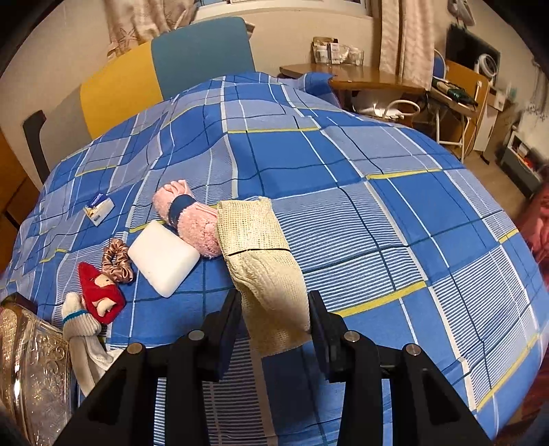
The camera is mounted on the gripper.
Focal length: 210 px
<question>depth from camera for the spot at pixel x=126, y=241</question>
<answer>Roughly 24.4 centimeters.</answer>
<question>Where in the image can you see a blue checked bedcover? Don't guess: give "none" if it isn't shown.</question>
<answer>x=360, y=213</answer>
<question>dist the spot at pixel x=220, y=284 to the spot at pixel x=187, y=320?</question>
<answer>roughly 4.8 centimeters</answer>
